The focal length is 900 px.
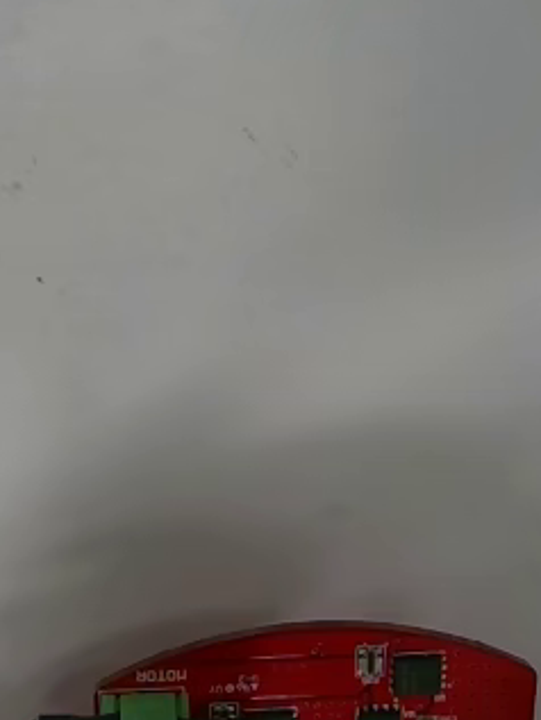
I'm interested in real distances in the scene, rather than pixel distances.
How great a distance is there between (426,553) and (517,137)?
0.191 ft

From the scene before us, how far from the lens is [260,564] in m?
0.125

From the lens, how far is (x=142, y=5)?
97 millimetres

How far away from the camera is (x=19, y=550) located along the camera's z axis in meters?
0.115

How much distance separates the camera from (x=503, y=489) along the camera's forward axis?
0.131 m

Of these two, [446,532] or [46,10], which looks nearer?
[46,10]

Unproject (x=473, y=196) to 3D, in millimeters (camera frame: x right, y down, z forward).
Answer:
(25, -20, 115)

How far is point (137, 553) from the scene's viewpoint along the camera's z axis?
0.120m

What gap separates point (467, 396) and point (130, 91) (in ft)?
0.197

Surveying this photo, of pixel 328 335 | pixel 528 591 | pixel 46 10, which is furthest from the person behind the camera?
pixel 528 591

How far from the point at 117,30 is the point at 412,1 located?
0.034m

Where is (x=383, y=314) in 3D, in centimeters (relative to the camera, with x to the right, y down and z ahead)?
(1.4, -0.6, 11.7)

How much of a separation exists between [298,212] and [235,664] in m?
0.057

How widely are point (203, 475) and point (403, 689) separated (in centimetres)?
3.7

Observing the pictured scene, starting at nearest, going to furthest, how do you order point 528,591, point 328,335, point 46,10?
point 46,10 < point 328,335 < point 528,591

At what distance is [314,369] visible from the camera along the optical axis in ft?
0.385

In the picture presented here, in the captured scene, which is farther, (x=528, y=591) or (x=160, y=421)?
(x=528, y=591)

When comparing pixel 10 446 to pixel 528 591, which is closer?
pixel 10 446

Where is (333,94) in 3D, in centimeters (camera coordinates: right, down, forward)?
(0.7, -3.1, 10.6)

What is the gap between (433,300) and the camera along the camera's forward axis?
0.118 metres

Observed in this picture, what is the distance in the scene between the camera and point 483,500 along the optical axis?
131mm

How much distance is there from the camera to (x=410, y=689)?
118 mm

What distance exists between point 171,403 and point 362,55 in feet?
0.158
